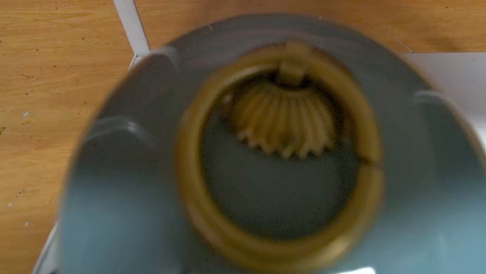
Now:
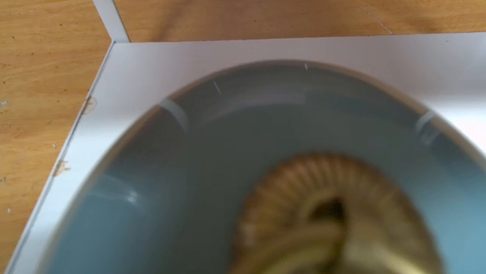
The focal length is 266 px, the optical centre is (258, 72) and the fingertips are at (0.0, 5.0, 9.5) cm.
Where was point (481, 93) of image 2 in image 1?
out of view
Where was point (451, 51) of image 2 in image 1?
[477, 70]
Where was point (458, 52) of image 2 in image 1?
[484, 72]
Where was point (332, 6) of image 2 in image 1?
[349, 24]
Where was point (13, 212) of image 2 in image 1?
[31, 226]
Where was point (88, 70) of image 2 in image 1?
[109, 83]
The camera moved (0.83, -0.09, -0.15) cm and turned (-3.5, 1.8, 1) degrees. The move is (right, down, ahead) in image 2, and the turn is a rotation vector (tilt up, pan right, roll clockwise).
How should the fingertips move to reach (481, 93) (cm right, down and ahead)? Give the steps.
Match in image 1: out of view, so can't triangulate
Depth by eye ≈ 15.6 cm
Right of the camera = (x − centre x) × depth ÷ focal length = (481 − 258) × 15.6 ÷ 266 = 13.1 cm
Down from the camera = (y − centre y) × depth ÷ focal length = (93 − 72) × 15.6 ÷ 266 = 1.2 cm
From the fingertips = (right, down, depth) − fingertips = (13.1, 1.2, 15.6) − (0.0, 5.0, 9.5) = (13.1, -3.8, 6.1) cm
Between the fingers? no
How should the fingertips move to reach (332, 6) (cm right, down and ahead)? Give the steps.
Match in image 1: (349, 24)
Lens distortion: small
Corrected for the turn = (349, 24) rotated by (3.5, -1.8, -1) degrees = (340, 6)
Shift in x = 340 − 332 = 8 px, too small to triangulate
Depth by eye ≈ 27.4 cm
Right of the camera ≈ 7.7 cm
Down from the camera ≈ -6.3 cm
From the fingertips = (right, down, depth) − fingertips = (7.7, -6.3, 27.4) − (0.0, 5.0, 9.5) = (7.7, -11.3, 17.9) cm
Between the fingers? no
